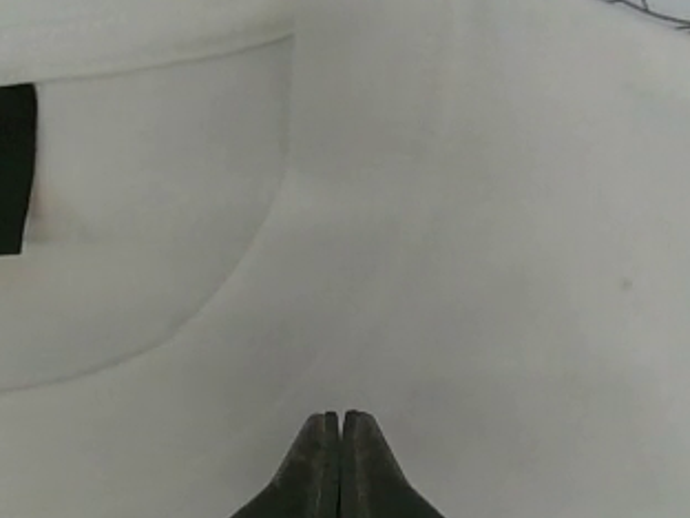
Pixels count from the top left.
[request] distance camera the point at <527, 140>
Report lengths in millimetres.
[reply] 161
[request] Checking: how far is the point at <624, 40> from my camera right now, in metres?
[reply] 0.157
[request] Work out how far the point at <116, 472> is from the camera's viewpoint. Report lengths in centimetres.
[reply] 17.5
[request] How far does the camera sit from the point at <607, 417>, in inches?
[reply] 6.6
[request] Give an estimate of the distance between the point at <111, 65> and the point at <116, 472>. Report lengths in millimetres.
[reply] 80
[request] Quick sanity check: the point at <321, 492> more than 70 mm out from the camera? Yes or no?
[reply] Yes.
